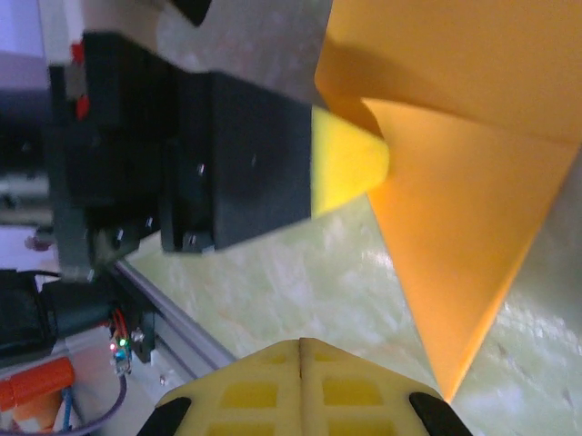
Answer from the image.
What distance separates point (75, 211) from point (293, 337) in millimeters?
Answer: 136
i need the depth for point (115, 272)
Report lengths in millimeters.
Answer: 389
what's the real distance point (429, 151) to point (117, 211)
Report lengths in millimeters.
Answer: 107
